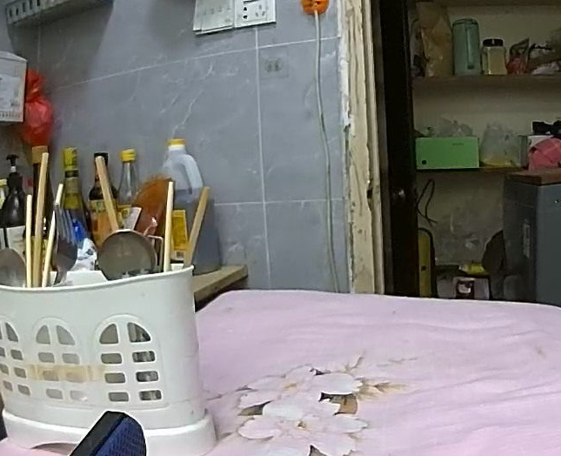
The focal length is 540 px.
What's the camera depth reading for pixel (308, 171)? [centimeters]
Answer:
~98.3 centimetres
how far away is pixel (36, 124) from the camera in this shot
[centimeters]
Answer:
~108.5 centimetres
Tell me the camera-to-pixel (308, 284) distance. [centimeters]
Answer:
~100.8 centimetres
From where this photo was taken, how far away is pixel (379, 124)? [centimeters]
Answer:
~102.2 centimetres
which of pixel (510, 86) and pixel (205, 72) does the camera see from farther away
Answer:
pixel (510, 86)
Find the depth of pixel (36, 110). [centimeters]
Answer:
~108.3 centimetres
